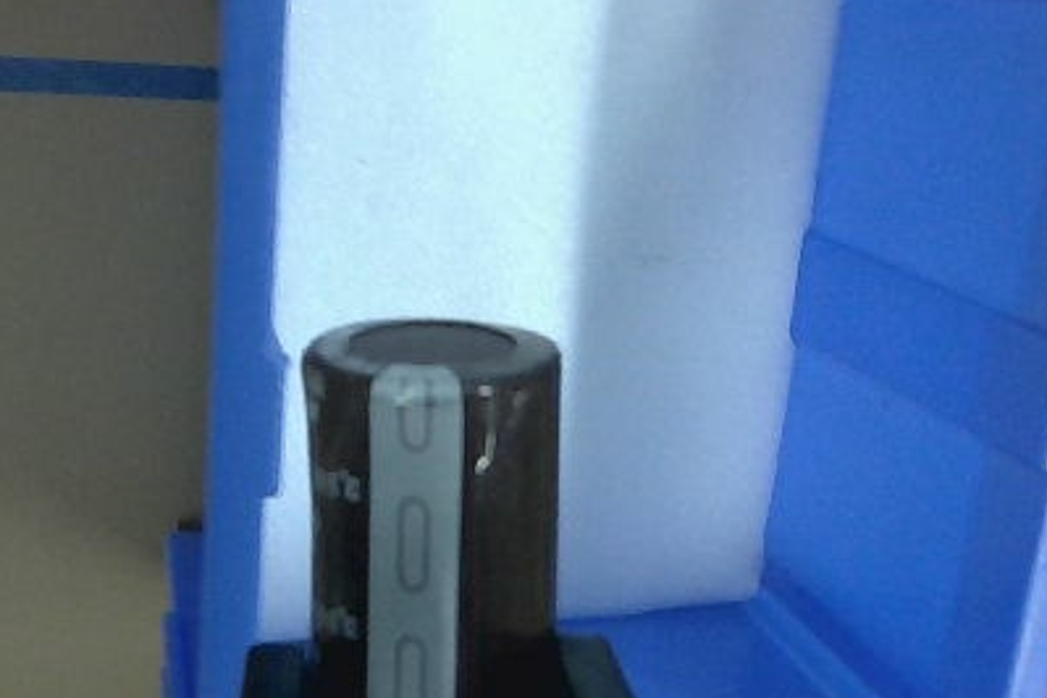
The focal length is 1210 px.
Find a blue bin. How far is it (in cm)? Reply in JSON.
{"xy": [995, 140], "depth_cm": 32.1}
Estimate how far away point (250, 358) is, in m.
0.252
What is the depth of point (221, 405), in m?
0.255
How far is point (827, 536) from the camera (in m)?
0.385
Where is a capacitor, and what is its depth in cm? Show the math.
Position in the image: (436, 415)
Edges: (313, 568), (554, 568)
Size in the image = 554 - 313 = 241 px
Real size ≈ 2.9 cm
Depth = focal length * real size / size in the image = 1210 * 2.9 / 241 = 14.6 cm
